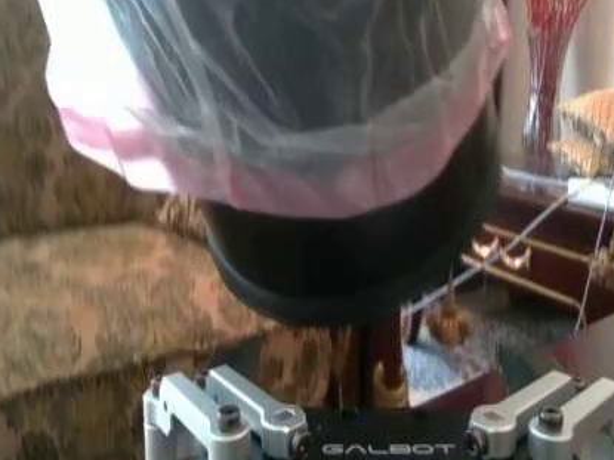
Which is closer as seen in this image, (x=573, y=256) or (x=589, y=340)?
(x=589, y=340)

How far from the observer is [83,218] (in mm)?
1131

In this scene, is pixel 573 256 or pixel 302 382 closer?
pixel 302 382

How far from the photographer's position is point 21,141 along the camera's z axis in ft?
3.488

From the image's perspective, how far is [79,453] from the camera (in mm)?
601

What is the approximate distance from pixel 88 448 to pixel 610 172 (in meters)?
1.367

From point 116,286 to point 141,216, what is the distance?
0.452 metres

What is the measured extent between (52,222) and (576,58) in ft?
6.406

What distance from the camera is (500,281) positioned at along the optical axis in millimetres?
1411

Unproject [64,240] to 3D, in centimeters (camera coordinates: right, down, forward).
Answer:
(-48.6, 1.4, 101.3)

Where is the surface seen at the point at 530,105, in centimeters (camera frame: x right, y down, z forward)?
(92.2, -38.4, 188.9)

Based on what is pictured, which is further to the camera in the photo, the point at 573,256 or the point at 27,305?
the point at 573,256

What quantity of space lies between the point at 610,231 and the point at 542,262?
226 millimetres

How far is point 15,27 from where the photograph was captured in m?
1.049

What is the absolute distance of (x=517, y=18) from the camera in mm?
2084

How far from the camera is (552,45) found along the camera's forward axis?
1820 millimetres

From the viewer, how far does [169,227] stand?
1.076m
